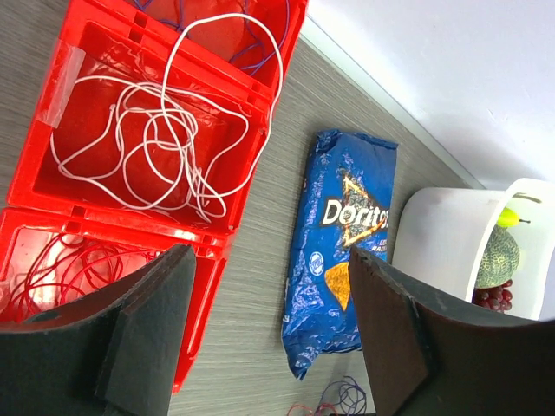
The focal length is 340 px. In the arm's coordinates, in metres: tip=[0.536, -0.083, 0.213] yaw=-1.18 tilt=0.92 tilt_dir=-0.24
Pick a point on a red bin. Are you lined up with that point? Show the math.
Red bin: at (113, 224)
Going straight down, the gripper lands at: (139, 201)
Gap right in the picture ~ -0.038 m
Gap up in the picture ~ -0.003 m
Picture right, in the arm's axes = (cos(yaw), sin(yaw)) = (cos(-1.18), sin(-1.18)) = (0.381, -0.925)
Picture up, in the arm's axes = (-sin(yaw), cos(yaw)) = (0.925, 0.381)
Move = gap right * picture right + gap up * picture up = -0.038 * (0.381, -0.925) + (-0.003) * (0.925, 0.381) = (-0.017, 0.034) m
New position = tip + move = (0.536, -0.083) + (-0.017, 0.034) = (0.519, -0.049) m
Distance to move = sqrt((-0.017)**2 + 0.034**2) = 0.038 m
Lined up (within 0.02 m)? 0.038 >= 0.02, so no
